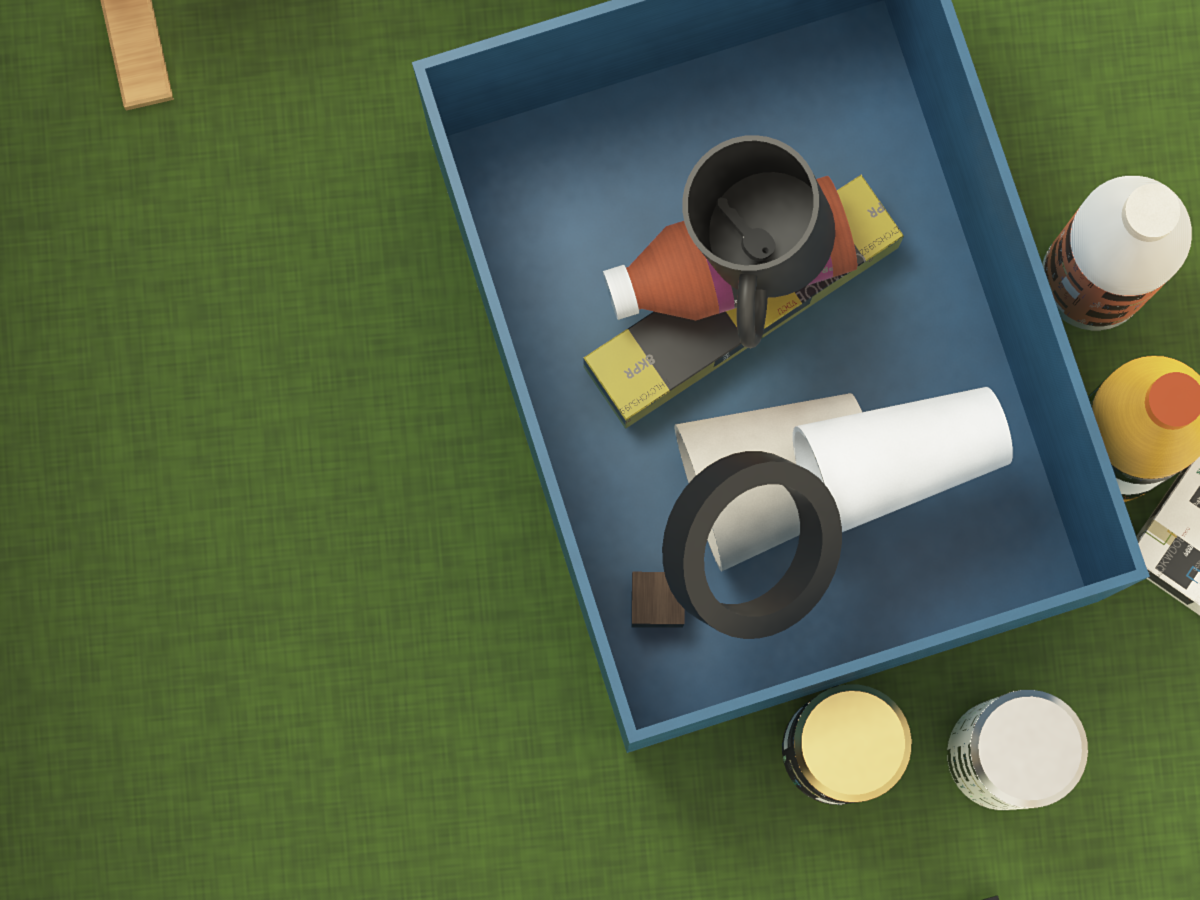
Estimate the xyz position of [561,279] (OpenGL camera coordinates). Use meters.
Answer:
(-0.024, 0.105, -1.837)

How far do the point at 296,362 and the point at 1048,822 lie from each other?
1.750 feet

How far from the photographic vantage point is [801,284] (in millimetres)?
1719

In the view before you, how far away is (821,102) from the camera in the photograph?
1851 mm

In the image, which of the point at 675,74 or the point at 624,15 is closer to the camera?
the point at 624,15

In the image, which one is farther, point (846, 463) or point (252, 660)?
point (252, 660)

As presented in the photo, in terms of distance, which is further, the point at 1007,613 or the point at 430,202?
the point at 430,202

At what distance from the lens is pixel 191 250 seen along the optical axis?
1842mm

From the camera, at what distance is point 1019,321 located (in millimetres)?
1754

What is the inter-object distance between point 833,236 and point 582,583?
0.25 metres

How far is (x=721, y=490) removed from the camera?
1.63m

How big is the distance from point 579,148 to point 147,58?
0.27 meters

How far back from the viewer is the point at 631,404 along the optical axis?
1788 millimetres

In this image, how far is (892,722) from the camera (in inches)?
66.26

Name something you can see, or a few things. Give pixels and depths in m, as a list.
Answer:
- can (1018,751): 1.681 m
- cup (904,451): 1.683 m

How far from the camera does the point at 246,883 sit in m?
1.79

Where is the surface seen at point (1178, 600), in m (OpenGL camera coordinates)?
(0.350, -0.091, -1.813)

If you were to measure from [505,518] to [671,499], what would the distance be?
10.1 centimetres
